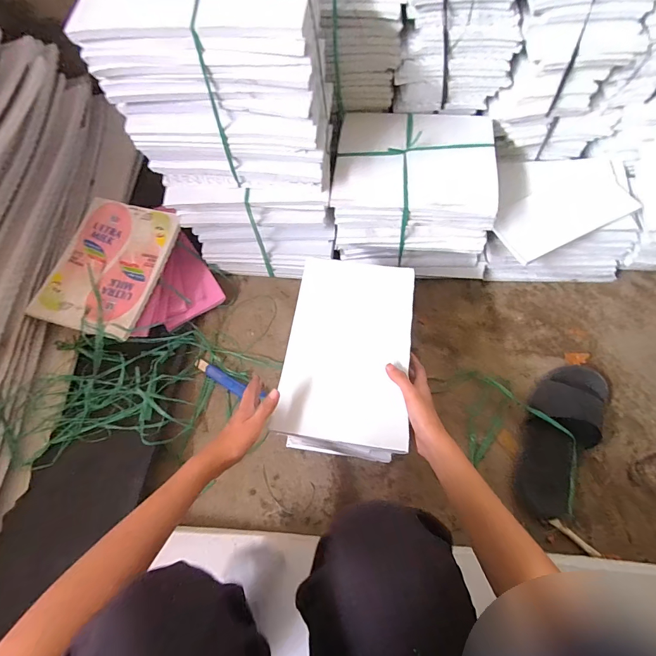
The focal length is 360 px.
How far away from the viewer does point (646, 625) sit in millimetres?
499

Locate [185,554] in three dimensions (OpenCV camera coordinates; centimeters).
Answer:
(-20.9, 33.1, 51.9)

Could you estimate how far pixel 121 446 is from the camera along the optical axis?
0.604 metres

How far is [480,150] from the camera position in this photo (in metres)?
0.609

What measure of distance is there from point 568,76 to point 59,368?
102.1 cm

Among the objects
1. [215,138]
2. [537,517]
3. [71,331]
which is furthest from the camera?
[71,331]

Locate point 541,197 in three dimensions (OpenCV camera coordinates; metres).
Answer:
(0.413, -0.252, 0.686)

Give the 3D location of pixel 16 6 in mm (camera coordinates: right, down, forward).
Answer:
(-698, -721, 795)

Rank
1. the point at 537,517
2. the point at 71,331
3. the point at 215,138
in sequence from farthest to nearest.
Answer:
the point at 71,331, the point at 537,517, the point at 215,138

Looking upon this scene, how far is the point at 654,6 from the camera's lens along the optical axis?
51.1 cm

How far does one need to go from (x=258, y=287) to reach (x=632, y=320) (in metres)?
0.779

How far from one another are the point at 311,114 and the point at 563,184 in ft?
1.777

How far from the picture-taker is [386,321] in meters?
0.517

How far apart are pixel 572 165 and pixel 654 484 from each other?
62.1cm

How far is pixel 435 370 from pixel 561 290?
0.336 metres

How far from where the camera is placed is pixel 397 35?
56.0cm

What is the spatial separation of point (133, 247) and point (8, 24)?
2.094ft

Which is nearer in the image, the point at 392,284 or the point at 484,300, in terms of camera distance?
the point at 392,284

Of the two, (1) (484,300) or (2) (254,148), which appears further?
(1) (484,300)

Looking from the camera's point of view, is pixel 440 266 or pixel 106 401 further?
pixel 440 266

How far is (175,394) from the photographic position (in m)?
0.668

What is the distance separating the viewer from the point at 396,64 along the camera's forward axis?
0.602 m

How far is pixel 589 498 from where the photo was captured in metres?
0.607
